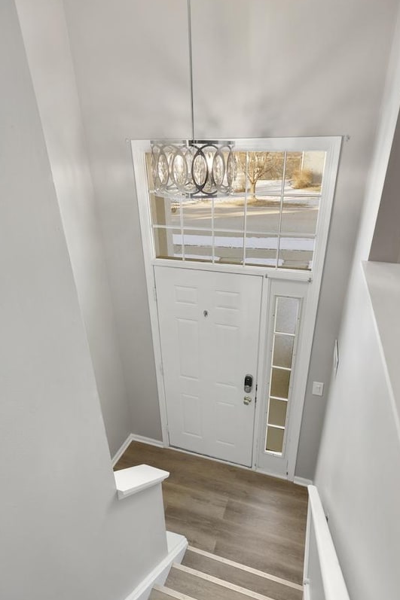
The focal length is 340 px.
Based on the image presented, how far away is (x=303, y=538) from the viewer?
3019 mm

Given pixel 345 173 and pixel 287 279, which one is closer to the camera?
pixel 345 173

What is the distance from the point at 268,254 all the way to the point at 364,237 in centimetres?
97

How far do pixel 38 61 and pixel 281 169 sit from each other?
182cm

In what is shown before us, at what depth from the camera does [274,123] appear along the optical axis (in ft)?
7.99

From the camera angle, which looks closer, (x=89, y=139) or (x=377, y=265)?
(x=377, y=265)

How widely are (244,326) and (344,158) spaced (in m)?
1.55

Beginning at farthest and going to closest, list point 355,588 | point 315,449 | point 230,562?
point 315,449, point 230,562, point 355,588

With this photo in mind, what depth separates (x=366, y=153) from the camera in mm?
2279

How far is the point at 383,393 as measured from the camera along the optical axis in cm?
92

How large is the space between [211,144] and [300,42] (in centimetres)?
125

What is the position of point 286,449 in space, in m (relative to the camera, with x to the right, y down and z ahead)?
(0.89, 1.53, 3.42)

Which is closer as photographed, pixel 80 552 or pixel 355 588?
pixel 355 588

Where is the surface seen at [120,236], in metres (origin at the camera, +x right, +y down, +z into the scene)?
(-0.72, -0.57, 3.21)

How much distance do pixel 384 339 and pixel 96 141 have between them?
2788 mm

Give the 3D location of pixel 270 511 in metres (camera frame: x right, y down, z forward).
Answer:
(0.68, 2.06, 3.26)

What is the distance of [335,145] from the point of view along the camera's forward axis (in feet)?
7.66

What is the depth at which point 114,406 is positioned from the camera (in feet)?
12.3

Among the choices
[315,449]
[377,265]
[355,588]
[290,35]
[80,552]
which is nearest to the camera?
[355,588]

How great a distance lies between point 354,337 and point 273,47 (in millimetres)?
1941

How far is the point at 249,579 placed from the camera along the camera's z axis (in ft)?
8.65

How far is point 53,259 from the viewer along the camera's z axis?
3.36 ft

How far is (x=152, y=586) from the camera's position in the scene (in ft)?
6.91
